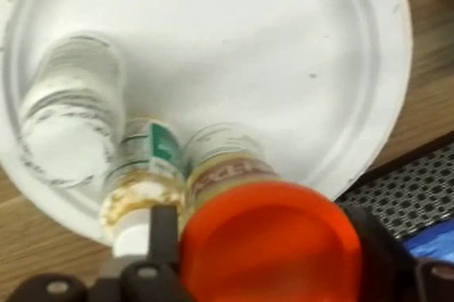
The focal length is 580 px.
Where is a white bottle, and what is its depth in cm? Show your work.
Pixel: (73, 104)
Opposite edges: (19, 112), (124, 110)
Size in pixels = sqrt((124 - 19)^2 + (112 - 110)^2) = 105 px
Real size ≈ 4.4 cm
Distance from the camera = focal length * real size / size in pixels = 580 * 4.4 / 105 = 24.3 cm
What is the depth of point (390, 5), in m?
0.273
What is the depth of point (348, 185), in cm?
33.0
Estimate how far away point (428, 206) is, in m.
0.301
